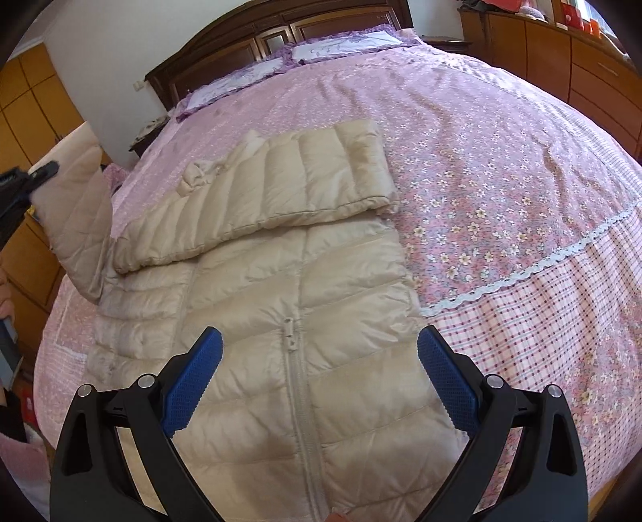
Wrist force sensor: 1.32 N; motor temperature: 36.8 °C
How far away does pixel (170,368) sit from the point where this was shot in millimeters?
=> Roughly 72 millimeters
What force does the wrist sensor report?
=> The wrist sensor reports a force of 1.32 N.
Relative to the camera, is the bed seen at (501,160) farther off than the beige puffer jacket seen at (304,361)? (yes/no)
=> Yes
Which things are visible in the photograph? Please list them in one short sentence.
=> A bed with a wooden headboard, patterned bedding, pillows, a beige puffer jacket, wooden cabinets and black grippers with blue pads are visible.
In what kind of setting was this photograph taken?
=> The photograph was taken in a bedroom.
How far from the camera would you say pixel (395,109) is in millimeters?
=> Roughly 390 millimeters
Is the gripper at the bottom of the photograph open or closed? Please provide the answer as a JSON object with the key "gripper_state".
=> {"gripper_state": "open"}
